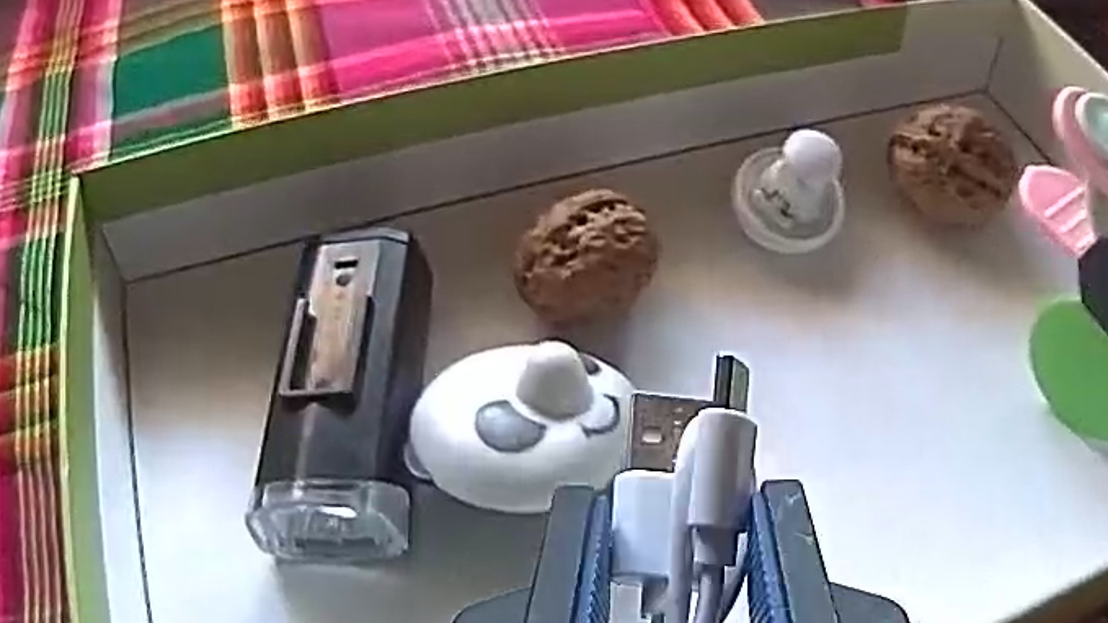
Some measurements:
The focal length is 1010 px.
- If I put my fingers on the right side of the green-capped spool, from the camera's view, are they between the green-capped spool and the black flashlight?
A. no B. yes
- A
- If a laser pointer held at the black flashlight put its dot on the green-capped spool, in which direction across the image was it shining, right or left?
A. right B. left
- A
